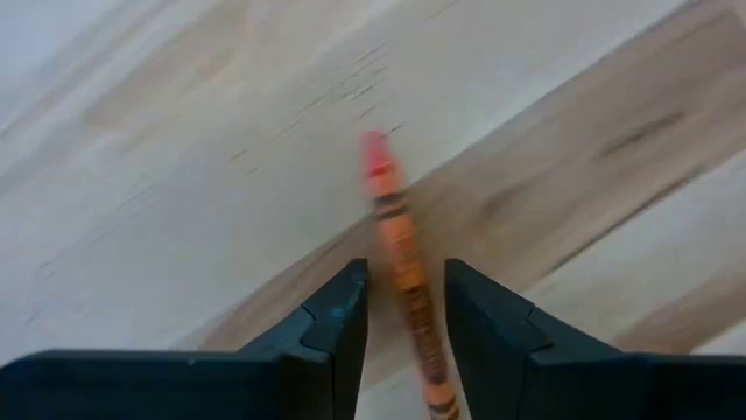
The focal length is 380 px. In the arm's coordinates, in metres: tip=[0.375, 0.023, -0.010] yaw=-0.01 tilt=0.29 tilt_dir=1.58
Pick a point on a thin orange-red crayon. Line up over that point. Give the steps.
Thin orange-red crayon: pixel (399, 239)
Going straight down, the gripper lands at: (410, 278)
Gap right in the image: about -0.003 m
Gap up in the image: about 0.012 m
Image right, in the arm's axes = (cos(yaw), sin(yaw)) = (cos(-0.01), sin(-0.01)) = (1.000, -0.010)
Image up, in the arm's axes = (-sin(yaw), cos(yaw)) = (0.010, 1.000)
Move = gap right * image right + gap up * image up = -0.003 * (1.000, -0.010) + 0.012 * (0.010, 1.000) = (-0.003, 0.012) m
New position = tip + move = (0.375, 0.023) + (-0.003, 0.012) = (0.372, 0.035) m
Length of the move = sqrt((-0.003)^2 + 0.012^2) = 0.012 m
Lined up before the move (within 0.02 m)? 0.012 < 0.02, so yes
